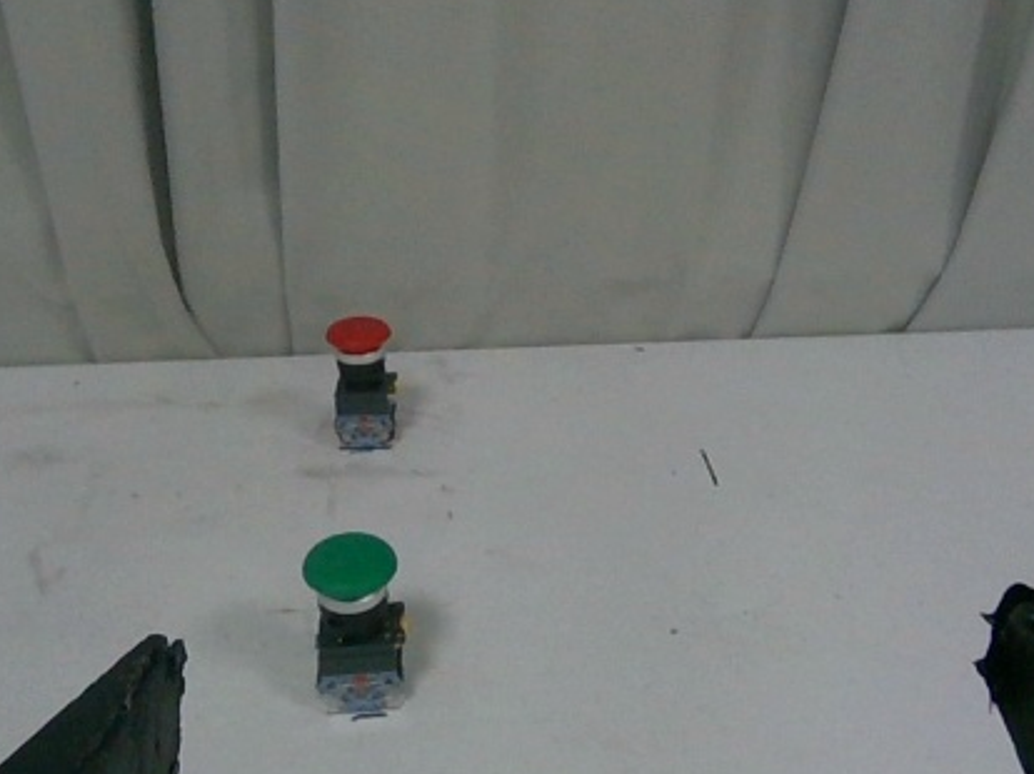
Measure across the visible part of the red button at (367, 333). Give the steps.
Physical size ≈ 3.7 cm
Edges: (329, 340), (390, 330)
Size in the image = √((390 − 329)² + (340 − 330)²) = 62 px
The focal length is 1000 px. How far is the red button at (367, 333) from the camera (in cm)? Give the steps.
Distance = focal length × physical size ÷ size in the image = 1000 × 3.7 ÷ 62 = 59.7 cm
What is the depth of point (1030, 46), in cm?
59.7
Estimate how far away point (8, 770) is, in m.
0.08
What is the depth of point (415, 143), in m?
0.62
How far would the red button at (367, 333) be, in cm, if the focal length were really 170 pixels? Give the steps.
Distance = focal length × physical size ÷ size in the image = 170 × 3.7 ÷ 62 = 10.1 cm
